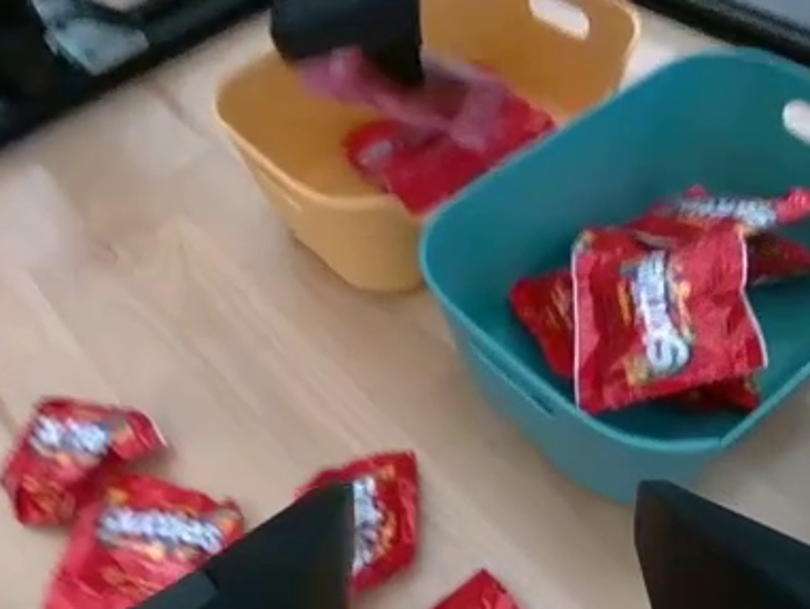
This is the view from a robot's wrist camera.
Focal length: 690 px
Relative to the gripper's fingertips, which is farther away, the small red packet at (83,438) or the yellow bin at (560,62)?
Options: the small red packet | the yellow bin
the yellow bin
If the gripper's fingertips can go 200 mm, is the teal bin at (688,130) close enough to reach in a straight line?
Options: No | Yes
No
